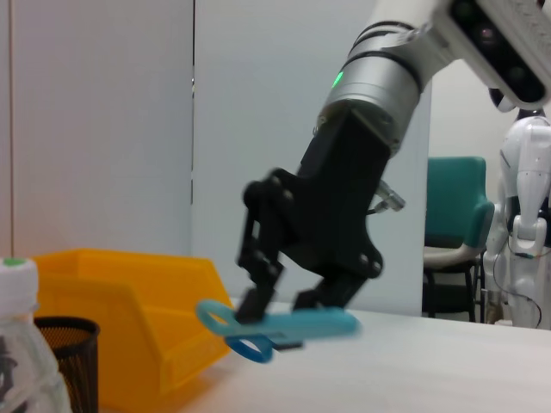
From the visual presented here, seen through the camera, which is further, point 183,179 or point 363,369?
point 183,179

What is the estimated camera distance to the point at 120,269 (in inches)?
23.81

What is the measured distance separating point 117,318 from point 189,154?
49.7 cm

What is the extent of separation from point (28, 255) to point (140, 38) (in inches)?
14.00

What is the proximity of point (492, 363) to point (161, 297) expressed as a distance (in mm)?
387

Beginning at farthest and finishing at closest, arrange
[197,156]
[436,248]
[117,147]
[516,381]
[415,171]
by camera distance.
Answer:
[436,248]
[197,156]
[415,171]
[117,147]
[516,381]

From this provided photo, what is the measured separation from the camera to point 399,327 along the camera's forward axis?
2.451ft

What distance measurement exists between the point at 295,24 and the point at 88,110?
375 millimetres

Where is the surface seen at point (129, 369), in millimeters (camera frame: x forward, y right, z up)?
(457, -121, -140)

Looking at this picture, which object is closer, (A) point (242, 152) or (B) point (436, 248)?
(A) point (242, 152)

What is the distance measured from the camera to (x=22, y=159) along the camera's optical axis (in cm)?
56.1

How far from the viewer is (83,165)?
25.71 inches

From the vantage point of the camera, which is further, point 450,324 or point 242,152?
point 242,152

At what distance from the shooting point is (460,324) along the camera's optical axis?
0.765 metres

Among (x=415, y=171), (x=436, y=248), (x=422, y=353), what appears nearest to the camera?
(x=422, y=353)

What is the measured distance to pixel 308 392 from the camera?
52.2cm

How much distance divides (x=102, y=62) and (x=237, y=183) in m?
0.308

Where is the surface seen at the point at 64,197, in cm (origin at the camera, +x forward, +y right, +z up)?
(62.4, -24.3, 1.3)

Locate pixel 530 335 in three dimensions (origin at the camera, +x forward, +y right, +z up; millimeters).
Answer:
(723, 357, -173)

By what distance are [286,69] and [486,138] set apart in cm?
180.2

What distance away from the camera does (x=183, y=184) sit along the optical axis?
0.899 metres

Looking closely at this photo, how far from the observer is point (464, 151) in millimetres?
2416

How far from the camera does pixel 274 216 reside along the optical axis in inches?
11.41
